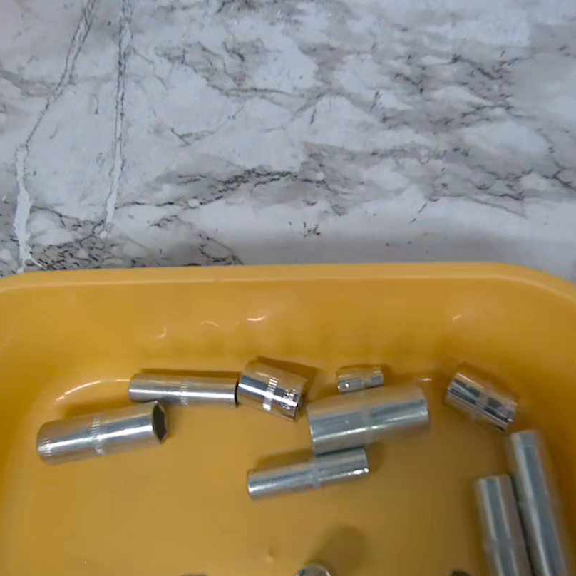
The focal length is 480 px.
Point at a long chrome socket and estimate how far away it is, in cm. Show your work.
Pixel: (126, 429)
Endpoints: (37, 445), (165, 421)
Apparent span = sqrt((165 - 37)^2 + (445 - 421)^2) = 130 px
Actual span: about 5.2 cm
Distance = focal length * actual span / apparent span = 480 * 5.2 / 130 = 19.2 cm
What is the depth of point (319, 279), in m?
0.154
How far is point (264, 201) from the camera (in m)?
0.245
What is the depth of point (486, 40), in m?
0.270
